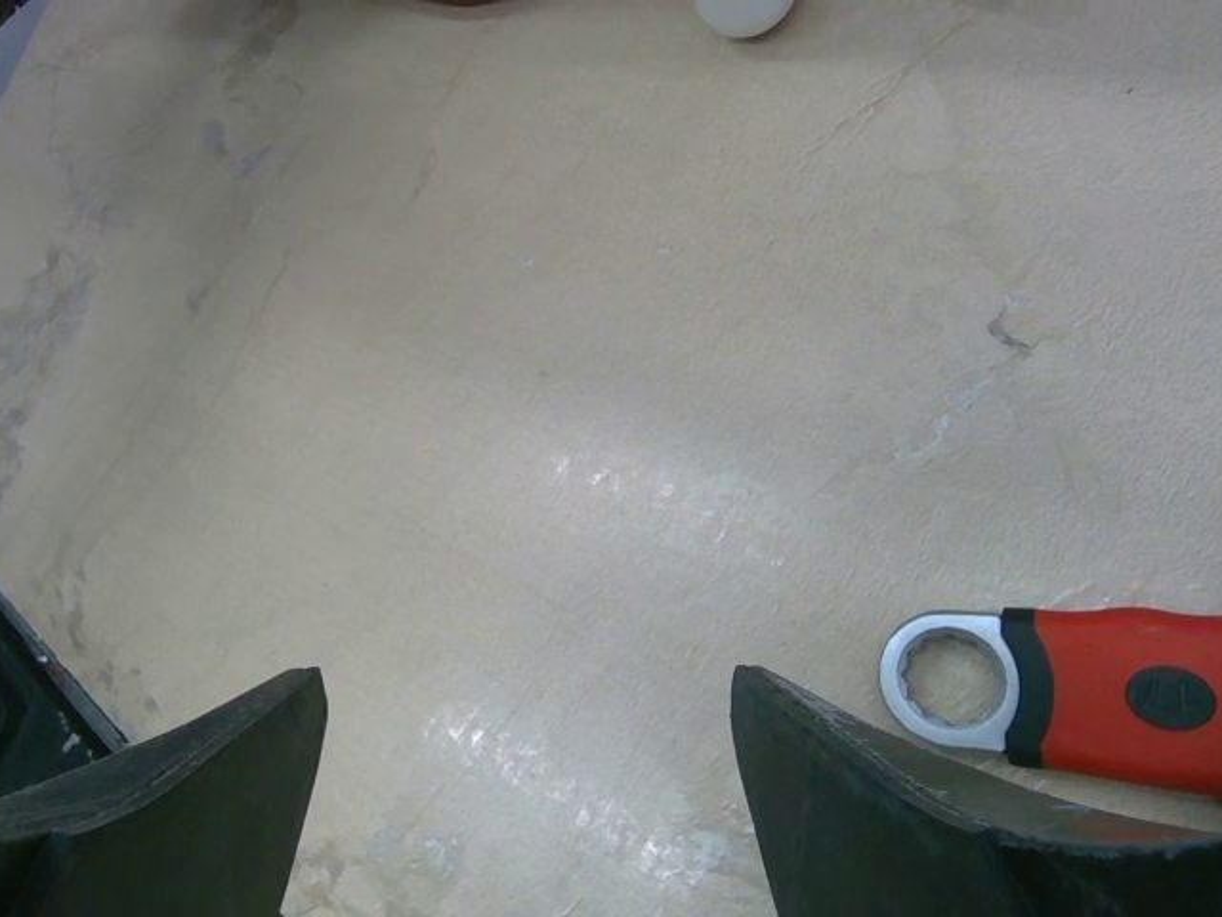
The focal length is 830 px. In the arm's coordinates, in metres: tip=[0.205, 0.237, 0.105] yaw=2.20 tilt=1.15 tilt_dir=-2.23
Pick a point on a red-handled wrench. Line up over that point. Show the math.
Red-handled wrench: at (1146, 688)
Spot straight below the gripper: (712, 701)
Gap right in the image ~ 0.096 m
Gap up in the image ~ -0.003 m
Image right, in the arm's axes = (cos(yaw), sin(yaw)) = (cos(2.20), sin(2.20)) = (-0.589, 0.808)
Image up, in the arm's axes = (-sin(yaw), cos(yaw)) = (-0.808, -0.589)
Move = gap right * image right + gap up * image up = 0.096 * (-0.589, 0.808) + (-0.003) * (-0.808, -0.589) = (-0.054, 0.079) m
Goal = tip + move = (0.205, 0.237) + (-0.054, 0.079) = (0.151, 0.316) m
Length of the move = sqrt((-0.054)**2 + 0.079**2) = 0.096 m
Already lined up (within 0.02 m)? 0.096 >= 0.02, so no
